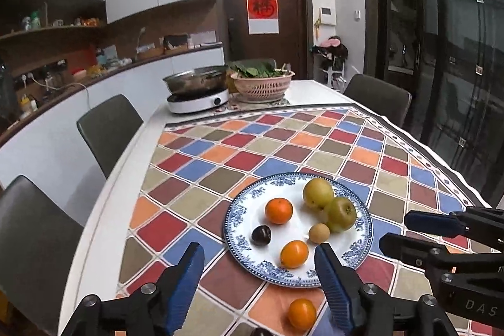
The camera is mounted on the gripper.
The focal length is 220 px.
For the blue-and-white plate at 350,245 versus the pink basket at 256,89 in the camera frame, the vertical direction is down.
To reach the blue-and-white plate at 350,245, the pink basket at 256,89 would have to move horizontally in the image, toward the right.
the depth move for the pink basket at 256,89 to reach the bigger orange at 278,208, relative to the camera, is closer
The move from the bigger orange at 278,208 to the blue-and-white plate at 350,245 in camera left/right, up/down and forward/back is 3.8 inches right, 1.9 inches down and 1.2 inches back.
